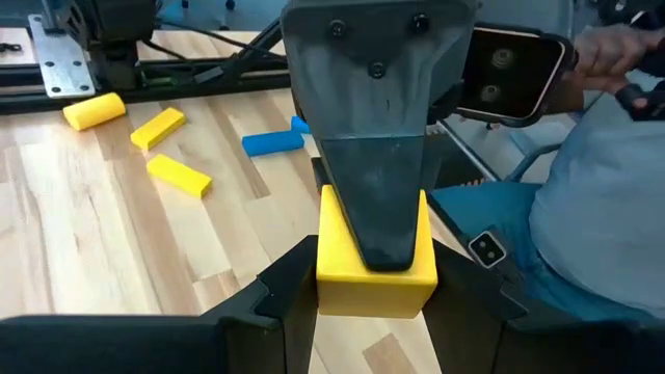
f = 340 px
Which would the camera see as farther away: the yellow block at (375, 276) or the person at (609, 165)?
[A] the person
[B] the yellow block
[A] the person

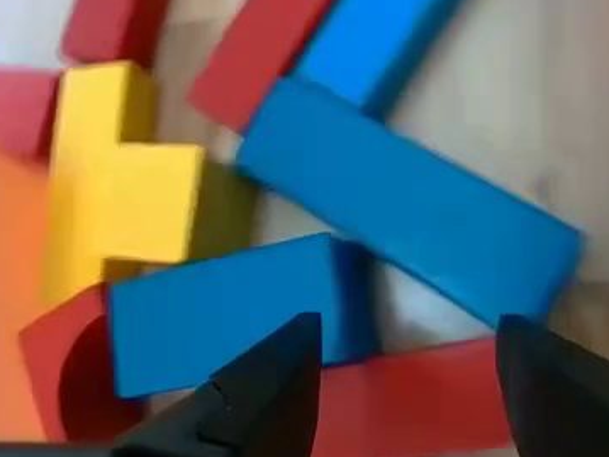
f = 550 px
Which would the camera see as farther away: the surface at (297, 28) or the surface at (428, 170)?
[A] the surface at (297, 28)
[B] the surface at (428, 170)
[A] the surface at (297, 28)

